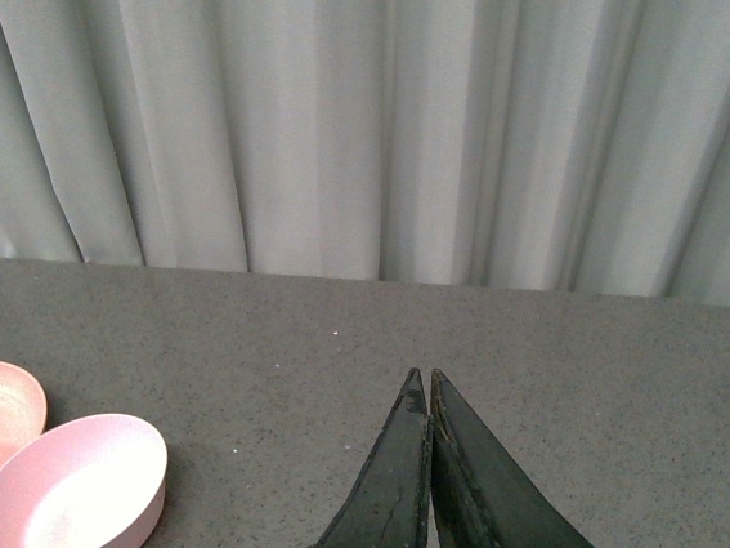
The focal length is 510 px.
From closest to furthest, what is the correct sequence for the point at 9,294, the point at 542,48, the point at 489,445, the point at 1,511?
1. the point at 489,445
2. the point at 1,511
3. the point at 542,48
4. the point at 9,294

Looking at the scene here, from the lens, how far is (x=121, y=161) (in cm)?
62.4

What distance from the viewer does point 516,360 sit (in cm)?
53.7

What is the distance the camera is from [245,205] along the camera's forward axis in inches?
25.15

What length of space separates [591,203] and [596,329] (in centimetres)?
16.9

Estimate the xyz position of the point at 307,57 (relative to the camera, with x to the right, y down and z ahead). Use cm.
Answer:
(-5.9, -22.0, 51.7)

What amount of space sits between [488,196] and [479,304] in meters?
0.138

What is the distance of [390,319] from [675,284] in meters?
0.412

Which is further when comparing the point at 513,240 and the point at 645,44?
the point at 513,240

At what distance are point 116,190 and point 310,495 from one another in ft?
1.448

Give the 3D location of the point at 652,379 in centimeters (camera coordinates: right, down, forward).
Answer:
(29.1, 10.7, 51.5)

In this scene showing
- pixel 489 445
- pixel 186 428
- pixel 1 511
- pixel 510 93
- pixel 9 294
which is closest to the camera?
pixel 489 445

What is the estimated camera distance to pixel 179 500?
40.1cm

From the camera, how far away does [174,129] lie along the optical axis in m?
0.564

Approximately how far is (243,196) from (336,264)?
0.143 meters

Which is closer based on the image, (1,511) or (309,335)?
(1,511)

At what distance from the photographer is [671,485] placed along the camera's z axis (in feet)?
1.351

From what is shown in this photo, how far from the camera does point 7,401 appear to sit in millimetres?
476

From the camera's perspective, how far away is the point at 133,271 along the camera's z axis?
68.0cm

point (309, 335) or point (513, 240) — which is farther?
point (513, 240)

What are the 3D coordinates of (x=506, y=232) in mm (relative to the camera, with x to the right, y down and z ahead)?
(185, -54, 667)

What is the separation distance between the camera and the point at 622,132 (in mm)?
595

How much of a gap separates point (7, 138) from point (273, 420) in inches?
18.02
